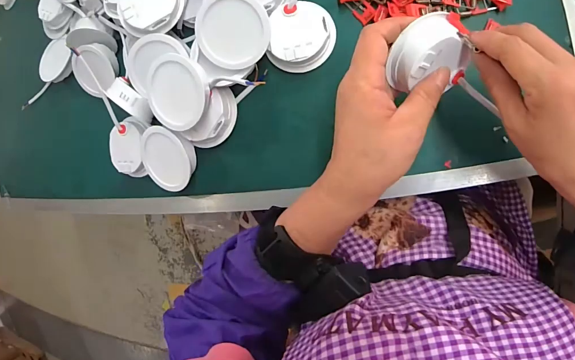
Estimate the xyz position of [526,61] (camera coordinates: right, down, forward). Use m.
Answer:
(0.134, -0.064, 0.156)

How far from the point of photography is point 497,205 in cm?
38.2

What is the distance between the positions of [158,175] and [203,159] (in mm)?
57

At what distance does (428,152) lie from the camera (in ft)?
1.025

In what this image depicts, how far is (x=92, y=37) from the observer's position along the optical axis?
1.250 feet

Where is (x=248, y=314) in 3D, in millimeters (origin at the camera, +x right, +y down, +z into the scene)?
(-35, 110, 271)

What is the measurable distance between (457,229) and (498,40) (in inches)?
7.84

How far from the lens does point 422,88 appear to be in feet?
0.725

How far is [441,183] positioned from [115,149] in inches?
14.39

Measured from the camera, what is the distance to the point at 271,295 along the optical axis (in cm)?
26.4

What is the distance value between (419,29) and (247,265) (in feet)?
0.708

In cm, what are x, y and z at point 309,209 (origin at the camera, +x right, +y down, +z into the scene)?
(1.5, 2.1, 25.0)

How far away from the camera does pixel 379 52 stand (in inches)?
8.13

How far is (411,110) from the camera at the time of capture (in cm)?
21.4

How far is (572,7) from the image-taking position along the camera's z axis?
0.783ft

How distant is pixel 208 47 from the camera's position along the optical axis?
0.981 ft

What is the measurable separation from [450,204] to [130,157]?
0.357 metres
